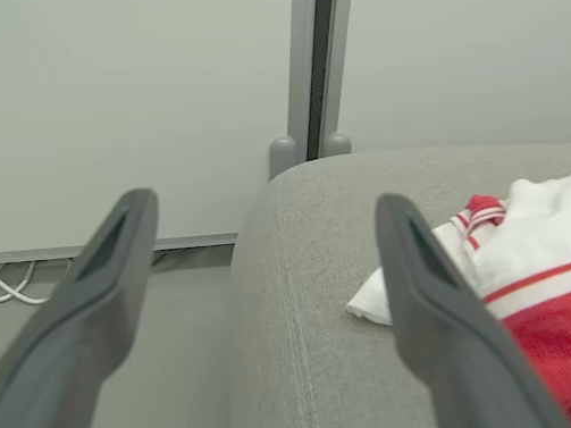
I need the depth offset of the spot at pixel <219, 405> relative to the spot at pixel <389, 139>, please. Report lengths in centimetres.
Something like -12.5 cm.

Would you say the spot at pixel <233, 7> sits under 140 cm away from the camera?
Yes.

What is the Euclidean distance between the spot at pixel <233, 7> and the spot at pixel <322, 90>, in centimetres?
17.3 cm

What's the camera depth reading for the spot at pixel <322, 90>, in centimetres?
77.4 cm, roughly.

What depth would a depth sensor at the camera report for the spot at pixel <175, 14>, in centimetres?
I'd estimate 67.2 cm.

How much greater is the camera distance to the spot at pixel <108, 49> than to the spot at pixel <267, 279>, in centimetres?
Something like 26.8 cm.

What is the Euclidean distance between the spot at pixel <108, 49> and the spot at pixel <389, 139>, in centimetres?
approx 41.9 cm

